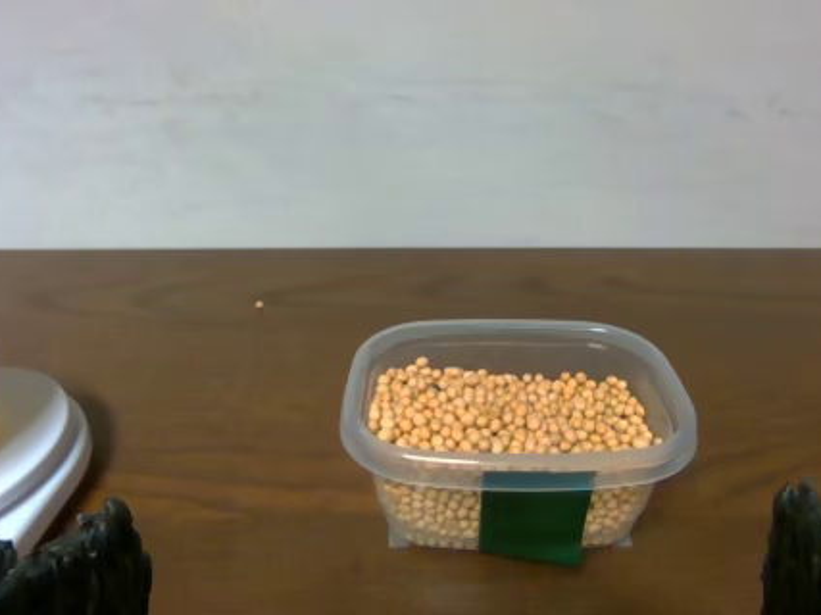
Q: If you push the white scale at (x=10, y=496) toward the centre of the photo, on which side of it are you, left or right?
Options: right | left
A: left
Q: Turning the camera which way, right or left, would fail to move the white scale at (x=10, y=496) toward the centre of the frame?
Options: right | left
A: right
